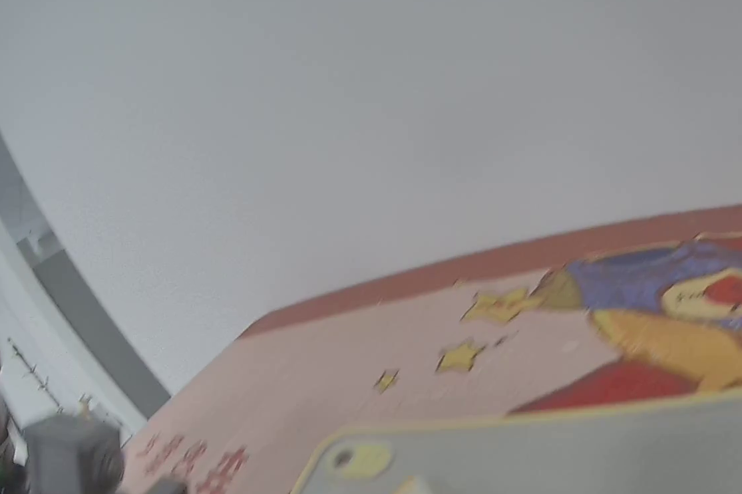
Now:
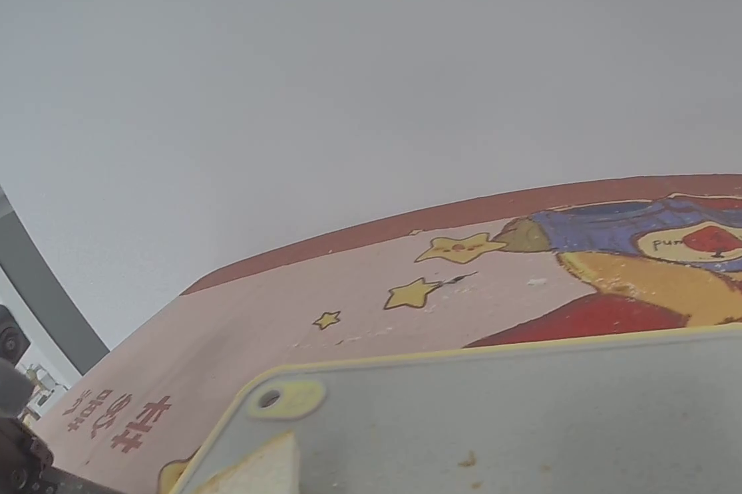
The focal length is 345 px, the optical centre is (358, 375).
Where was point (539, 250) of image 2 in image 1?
[573, 308]
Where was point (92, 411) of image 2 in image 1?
[168, 456]
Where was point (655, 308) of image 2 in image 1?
[670, 374]
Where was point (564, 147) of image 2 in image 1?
[594, 189]
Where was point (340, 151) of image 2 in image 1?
[382, 204]
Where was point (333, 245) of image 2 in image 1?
[382, 293]
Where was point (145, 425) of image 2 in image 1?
[226, 475]
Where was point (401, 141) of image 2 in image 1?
[439, 193]
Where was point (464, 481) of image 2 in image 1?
out of view
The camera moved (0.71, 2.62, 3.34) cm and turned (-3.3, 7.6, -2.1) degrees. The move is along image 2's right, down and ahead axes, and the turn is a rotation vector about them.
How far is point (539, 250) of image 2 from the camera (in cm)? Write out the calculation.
In image 1: (573, 308)
Lens distortion: too large to triangulate
Depth by eye ≈ 20.3 cm
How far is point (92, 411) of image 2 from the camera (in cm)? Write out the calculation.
In image 1: (168, 456)
Lens distortion: too large to triangulate
Depth by eye ≈ 29.7 cm
